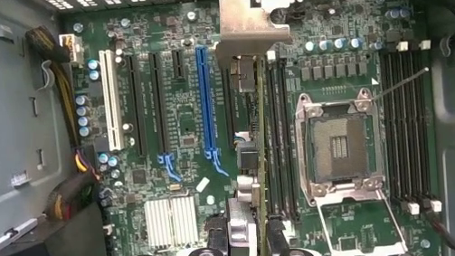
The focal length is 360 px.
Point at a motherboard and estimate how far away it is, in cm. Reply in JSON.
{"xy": [165, 119], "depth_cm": 31.3}
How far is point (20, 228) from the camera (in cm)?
21.9
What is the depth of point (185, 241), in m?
0.315
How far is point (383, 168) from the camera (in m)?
0.325
